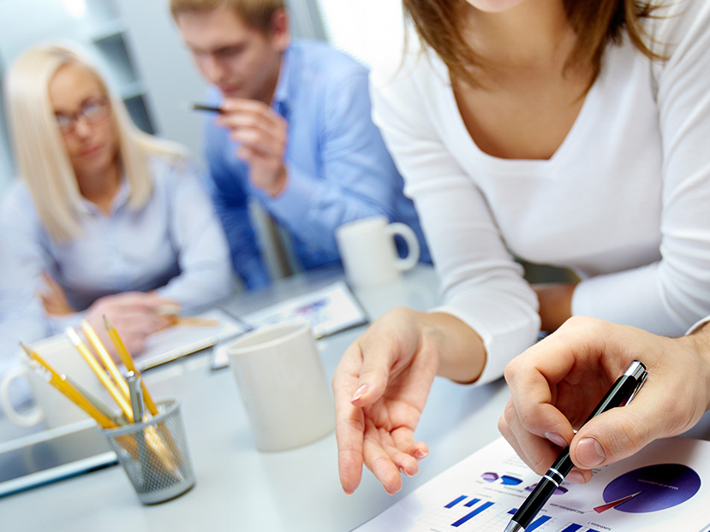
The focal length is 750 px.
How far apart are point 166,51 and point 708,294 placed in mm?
3007

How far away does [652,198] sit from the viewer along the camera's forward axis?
84cm

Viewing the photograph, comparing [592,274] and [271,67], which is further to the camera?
[271,67]

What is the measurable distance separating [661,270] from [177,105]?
2.93 m

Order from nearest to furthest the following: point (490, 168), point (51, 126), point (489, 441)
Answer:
point (489, 441) → point (490, 168) → point (51, 126)

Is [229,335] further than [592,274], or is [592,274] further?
[229,335]

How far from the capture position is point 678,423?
1.57ft

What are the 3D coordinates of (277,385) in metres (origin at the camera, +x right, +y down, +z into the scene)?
(-0.08, 0.12, 0.74)

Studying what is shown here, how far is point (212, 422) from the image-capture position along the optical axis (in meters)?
0.91

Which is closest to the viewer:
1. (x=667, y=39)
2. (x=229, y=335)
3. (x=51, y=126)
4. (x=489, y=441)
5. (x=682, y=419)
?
(x=682, y=419)

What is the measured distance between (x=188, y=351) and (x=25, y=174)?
1314 millimetres

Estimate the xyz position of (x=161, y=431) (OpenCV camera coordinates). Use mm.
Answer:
(-181, 157, 704)

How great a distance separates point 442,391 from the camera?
80cm

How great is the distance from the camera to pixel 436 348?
2.30 ft

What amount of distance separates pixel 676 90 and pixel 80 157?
6.42 ft

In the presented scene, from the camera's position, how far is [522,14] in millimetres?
876

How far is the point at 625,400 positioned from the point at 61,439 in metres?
0.80

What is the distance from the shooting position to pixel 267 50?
2293 millimetres

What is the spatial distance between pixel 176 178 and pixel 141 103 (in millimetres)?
2031

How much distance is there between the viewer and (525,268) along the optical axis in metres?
1.01

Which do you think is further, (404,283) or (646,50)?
(404,283)

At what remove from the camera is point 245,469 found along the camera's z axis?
736 millimetres

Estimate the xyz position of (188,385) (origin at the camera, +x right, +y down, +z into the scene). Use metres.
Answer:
(-0.25, 0.18, 1.12)
